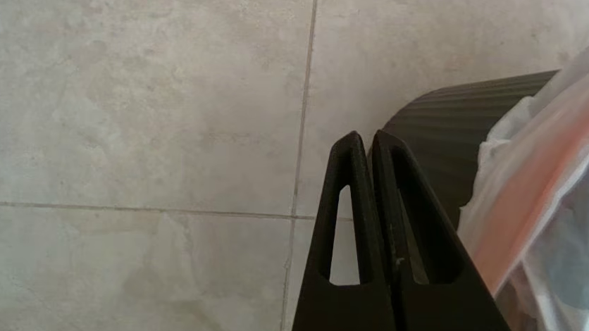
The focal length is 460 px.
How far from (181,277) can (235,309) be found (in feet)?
0.18

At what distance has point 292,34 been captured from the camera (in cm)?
38.1

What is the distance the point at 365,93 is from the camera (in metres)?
0.40

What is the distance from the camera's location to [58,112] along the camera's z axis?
0.36 meters

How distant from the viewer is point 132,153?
37.3 centimetres

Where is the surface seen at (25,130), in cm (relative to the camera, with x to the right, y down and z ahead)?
(-20.1, -2.6, 35.7)

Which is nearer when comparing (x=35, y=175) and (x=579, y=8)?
(x=35, y=175)

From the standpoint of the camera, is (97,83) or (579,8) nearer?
(97,83)

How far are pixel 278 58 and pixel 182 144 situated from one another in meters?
0.10

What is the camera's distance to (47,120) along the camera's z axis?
0.36m

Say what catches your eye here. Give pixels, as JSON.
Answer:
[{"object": "bin", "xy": [455, 118]}]

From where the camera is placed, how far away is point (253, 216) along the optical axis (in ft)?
1.30

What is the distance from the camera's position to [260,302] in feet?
1.33

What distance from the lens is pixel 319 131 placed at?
395 mm

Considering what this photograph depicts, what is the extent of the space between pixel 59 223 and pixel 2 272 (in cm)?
5.7

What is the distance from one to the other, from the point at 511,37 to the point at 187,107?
0.30 m

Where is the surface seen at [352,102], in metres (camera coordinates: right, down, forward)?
(0.051, -0.055, 0.397)
